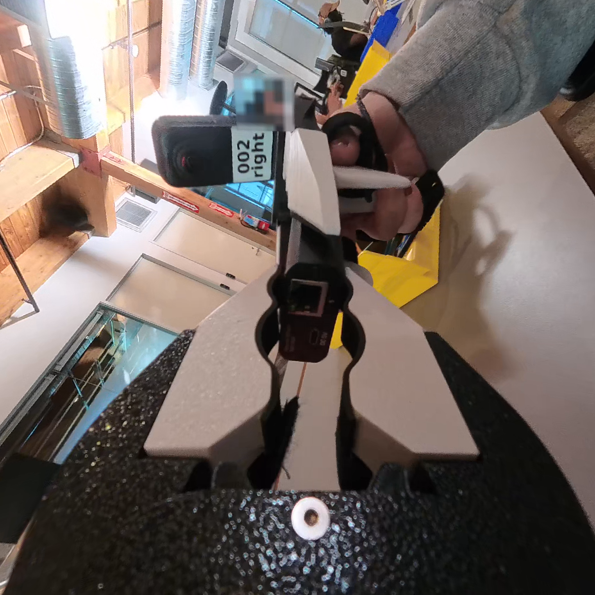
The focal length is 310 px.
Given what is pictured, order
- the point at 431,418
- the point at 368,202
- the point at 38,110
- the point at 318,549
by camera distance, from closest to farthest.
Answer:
the point at 318,549, the point at 431,418, the point at 368,202, the point at 38,110

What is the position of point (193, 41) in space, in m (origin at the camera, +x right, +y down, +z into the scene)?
(-1.486, -3.692, 4.642)

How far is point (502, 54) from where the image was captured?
0.640 feet

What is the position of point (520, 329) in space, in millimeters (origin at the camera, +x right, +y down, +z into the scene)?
(169, 25, 233)

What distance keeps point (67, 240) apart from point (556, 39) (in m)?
5.211

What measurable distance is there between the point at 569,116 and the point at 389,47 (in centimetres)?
97.2

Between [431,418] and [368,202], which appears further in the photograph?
[368,202]

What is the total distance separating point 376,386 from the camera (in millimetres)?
76

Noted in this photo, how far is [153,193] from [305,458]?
4062 mm

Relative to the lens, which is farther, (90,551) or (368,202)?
(368,202)

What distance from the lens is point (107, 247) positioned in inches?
178.47

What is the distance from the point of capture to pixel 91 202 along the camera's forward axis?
4.172 metres

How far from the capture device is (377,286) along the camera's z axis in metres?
0.379

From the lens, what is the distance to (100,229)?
452.7 cm

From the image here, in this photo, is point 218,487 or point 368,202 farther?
point 368,202

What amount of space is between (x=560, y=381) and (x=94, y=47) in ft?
11.438

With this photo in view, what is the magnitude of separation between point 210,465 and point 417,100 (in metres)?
0.235

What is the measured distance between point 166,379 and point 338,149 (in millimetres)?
152

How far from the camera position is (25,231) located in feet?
12.637

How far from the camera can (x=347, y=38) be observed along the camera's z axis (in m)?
3.336

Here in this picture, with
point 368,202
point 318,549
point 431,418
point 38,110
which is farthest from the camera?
point 38,110

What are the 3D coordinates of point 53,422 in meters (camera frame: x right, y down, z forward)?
(-2.559, 1.331, 3.396)

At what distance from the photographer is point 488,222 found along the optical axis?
1.061ft
